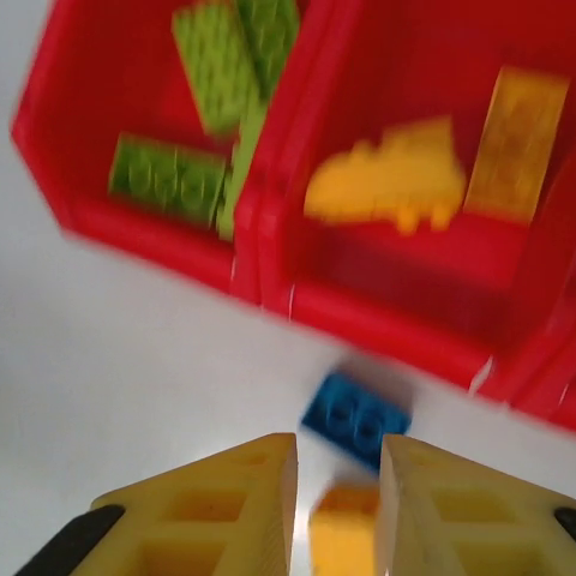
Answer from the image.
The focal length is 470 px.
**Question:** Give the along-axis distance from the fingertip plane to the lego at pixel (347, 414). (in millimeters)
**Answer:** about 112 millimeters

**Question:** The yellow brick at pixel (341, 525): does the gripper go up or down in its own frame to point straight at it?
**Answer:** down

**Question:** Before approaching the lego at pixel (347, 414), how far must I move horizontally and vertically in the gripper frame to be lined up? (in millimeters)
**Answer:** right by 5 millimeters, down by 89 millimeters

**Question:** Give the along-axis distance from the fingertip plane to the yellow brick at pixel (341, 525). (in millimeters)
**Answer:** about 77 millimeters

